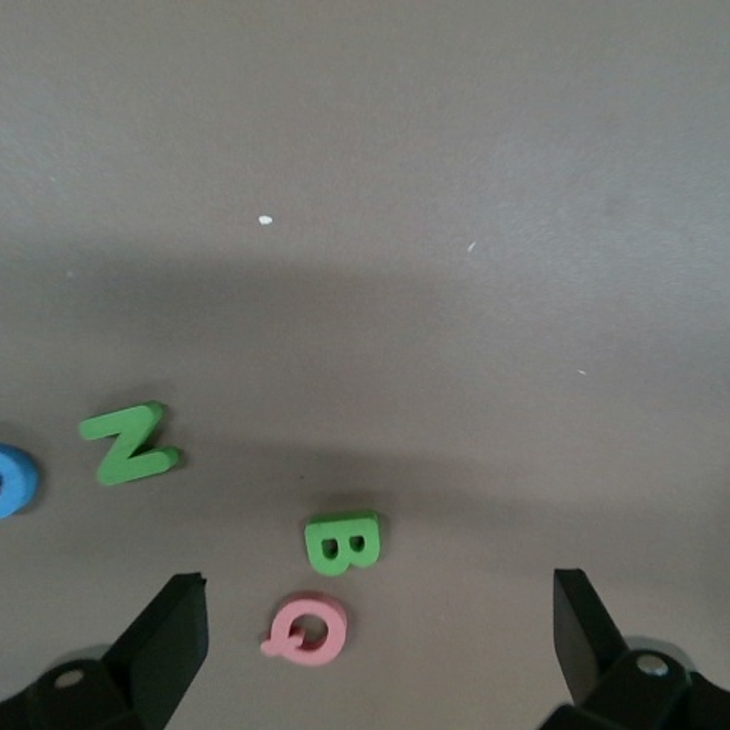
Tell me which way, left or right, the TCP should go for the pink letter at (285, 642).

left

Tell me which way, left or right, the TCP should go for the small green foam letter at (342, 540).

left

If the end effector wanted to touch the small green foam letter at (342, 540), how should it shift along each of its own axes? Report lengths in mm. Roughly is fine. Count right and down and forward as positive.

(-21, 23, 83)

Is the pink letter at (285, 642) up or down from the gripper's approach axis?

down

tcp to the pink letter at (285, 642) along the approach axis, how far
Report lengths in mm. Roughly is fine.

88

